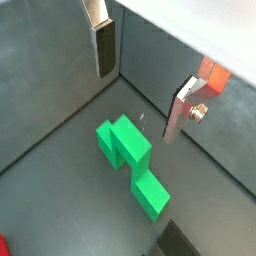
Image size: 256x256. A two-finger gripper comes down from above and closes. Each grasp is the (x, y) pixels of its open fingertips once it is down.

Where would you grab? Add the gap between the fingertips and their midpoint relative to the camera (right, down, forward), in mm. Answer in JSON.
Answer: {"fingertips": [[106, 159], [139, 128]], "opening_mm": 72, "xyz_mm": [-2, 17, 262]}

